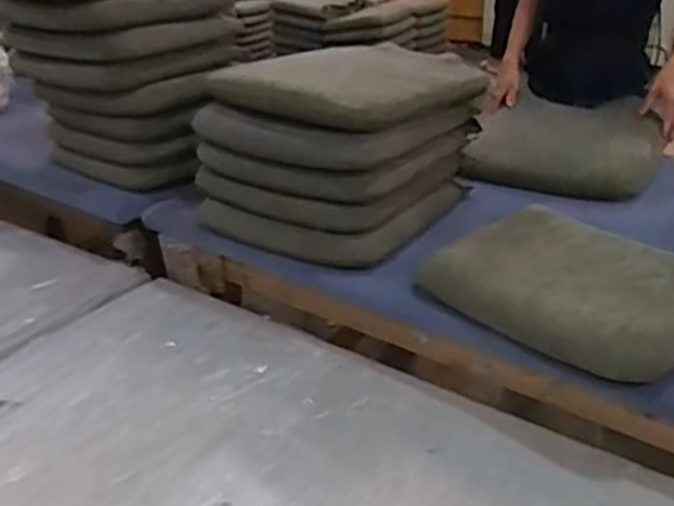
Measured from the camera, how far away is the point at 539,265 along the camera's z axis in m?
1.196

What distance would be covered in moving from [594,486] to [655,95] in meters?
1.111

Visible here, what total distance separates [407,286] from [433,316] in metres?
0.082

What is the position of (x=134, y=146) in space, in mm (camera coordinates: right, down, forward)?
(-476, -252, 1720)

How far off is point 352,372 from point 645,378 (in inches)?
19.39

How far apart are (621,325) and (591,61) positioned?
111.4cm

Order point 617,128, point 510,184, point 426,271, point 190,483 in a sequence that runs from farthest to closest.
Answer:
1. point 617,128
2. point 510,184
3. point 426,271
4. point 190,483

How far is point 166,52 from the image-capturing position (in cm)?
159.7

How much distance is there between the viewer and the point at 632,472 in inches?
41.88

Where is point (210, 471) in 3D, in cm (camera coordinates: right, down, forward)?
(-19.0, 32.8, 109.5)

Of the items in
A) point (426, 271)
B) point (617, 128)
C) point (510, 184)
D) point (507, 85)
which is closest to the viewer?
point (426, 271)

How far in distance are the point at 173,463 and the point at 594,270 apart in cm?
72.9

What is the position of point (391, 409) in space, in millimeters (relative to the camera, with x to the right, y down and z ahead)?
(90, 259, 1212)

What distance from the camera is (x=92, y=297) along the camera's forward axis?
1.586 m

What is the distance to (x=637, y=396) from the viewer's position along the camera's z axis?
41.75 inches

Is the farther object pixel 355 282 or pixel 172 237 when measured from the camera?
pixel 172 237

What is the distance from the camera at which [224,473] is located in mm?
1091

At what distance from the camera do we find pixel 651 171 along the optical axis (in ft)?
5.521

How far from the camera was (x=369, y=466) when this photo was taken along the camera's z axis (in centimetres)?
110.1

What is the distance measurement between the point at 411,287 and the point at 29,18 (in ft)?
3.322

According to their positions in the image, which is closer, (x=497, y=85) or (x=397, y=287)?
(x=397, y=287)

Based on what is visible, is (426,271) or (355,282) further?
(355,282)

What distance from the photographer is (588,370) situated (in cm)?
105.6
